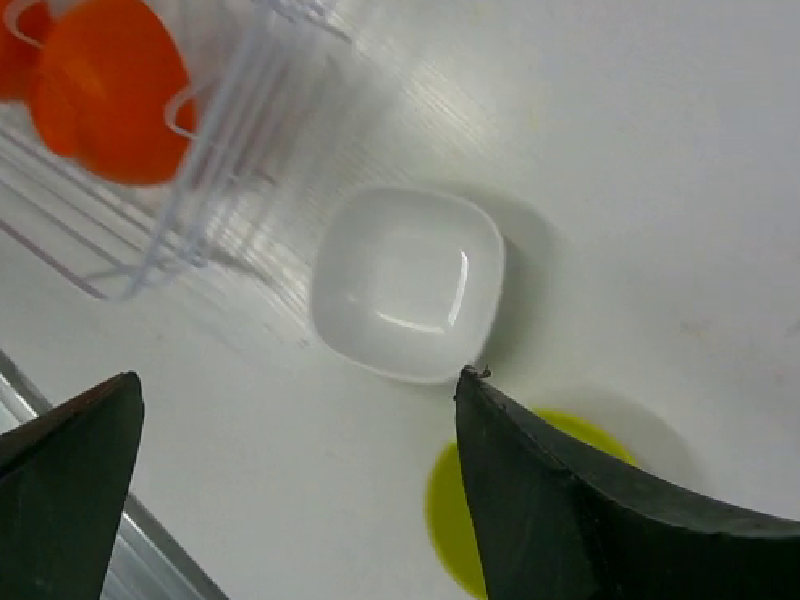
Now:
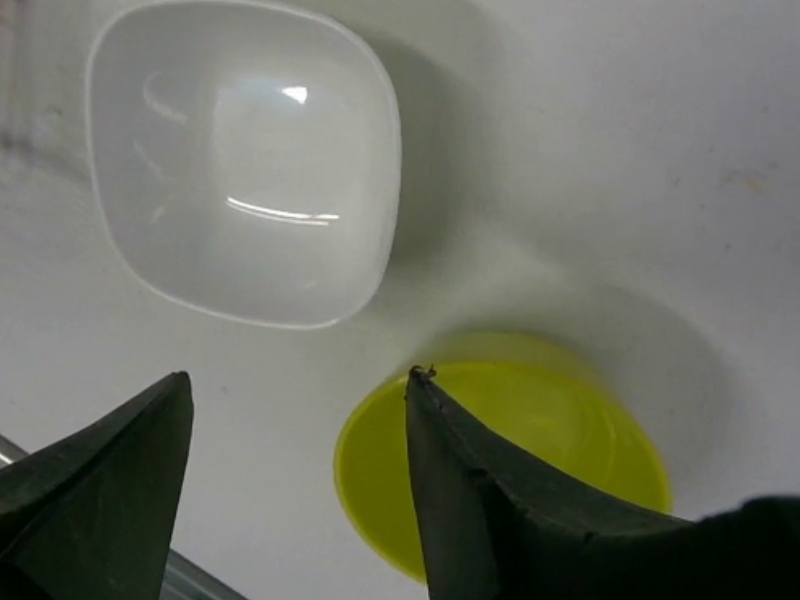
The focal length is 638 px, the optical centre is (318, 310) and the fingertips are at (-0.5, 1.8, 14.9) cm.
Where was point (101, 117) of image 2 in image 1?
[329, 238]
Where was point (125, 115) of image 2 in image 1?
[344, 239]
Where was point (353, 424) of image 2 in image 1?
[437, 469]
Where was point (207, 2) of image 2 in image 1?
[409, 190]
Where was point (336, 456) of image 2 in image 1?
[426, 499]
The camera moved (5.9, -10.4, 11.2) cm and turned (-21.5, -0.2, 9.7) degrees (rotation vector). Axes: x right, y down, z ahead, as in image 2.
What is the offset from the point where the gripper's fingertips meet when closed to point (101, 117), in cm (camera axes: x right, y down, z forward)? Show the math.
Match in image 1: (329, 238)
Lens distortion: small
Corrected for the turn = (329, 238) rotated by (21.5, 0.2, -9.7) degrees = (297, -28)
Disparity in x = 297 - 101 = 196 px
Pixels from centre = 297 - 318 = -21 px
Depth = (focal length · move right - pixels from centre · move ahead) / disparity = (638 · 5.9 - (-21) · 11.2) / 196 = (3764.2 - (-235.2)) / 196 = 3999.4 / 196 = 20.4 cm
Right of the camera = (x - centre x) · depth / focal length = (101 - 318) · 20.4 / 638 = -6.9 cm
Down from the camera = (y - centre y) · depth / focal length = (117 - 310) · 20.4 / 638 = -6.2 cm
From the fingertips = (right, down, depth) - fingertips = (-6.9, -6.2, 20.4) - (-0.5, 1.8, 14.9) = (-6.4, -8.0, 5.5) cm
Would closing now pinch that exact spot? no
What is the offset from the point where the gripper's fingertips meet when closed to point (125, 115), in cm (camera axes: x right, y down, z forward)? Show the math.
Match in image 1: (344, 239)
Lens distortion: small
Corrected for the turn = (344, 239) rotated by (21.5, 0.2, -9.7) degrees = (314, -30)
Disparity in x = 314 - 125 = 189 px
Pixels from centre = 314 - 318 = -4 px
Depth = (focal length · move right - pixels from centre · move ahead) / disparity = (638 · 5.9 - (-4) · 11.2) / 189 = (3764.2 - (-44.8)) / 189 = 3809 / 189 = 20.2 cm
Right of the camera = (x - centre x) · depth / focal length = (125 - 318) · 20.2 / 638 = -6.1 cm
Down from the camera = (y - centre y) · depth / focal length = (115 - 310) · 20.2 / 638 = -6.2 cm
From the fingertips = (right, down, depth) - fingertips = (-6.1, -6.2, 20.2) - (-0.5, 1.8, 14.9) = (-5.6, -8.0, 5.3) cm
Would closing now pinch that exact spot? no
